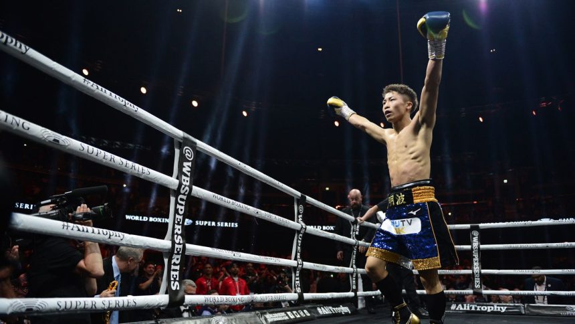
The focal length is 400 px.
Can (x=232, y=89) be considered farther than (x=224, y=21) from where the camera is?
Yes

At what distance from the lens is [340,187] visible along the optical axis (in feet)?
59.7

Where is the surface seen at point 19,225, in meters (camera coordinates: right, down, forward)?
(-0.82, 0.19, 1.22)

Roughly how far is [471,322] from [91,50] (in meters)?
14.0

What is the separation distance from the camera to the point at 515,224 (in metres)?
4.18

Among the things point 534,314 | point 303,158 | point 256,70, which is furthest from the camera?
point 303,158

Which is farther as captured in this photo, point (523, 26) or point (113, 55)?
point (113, 55)

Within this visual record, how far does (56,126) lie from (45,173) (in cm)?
156

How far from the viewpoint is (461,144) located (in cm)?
1753

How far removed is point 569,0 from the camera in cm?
1031

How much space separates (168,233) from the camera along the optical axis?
1.89 meters

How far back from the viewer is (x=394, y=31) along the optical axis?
490 inches

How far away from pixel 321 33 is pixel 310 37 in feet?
1.31

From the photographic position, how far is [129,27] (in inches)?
512

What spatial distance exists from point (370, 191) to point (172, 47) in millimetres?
10130

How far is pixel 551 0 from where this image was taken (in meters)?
10.3

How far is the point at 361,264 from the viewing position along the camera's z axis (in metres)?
4.61

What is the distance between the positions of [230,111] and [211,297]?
14785mm

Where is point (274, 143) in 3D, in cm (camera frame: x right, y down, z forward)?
(-59, -83, 1808)

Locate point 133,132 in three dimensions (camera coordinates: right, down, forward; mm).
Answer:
(-5994, -1157, 15516)

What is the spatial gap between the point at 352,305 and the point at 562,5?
10.8 meters

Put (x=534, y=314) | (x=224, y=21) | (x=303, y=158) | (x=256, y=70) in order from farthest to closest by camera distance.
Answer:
1. (x=303, y=158)
2. (x=256, y=70)
3. (x=224, y=21)
4. (x=534, y=314)

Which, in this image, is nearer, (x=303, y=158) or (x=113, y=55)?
(x=113, y=55)
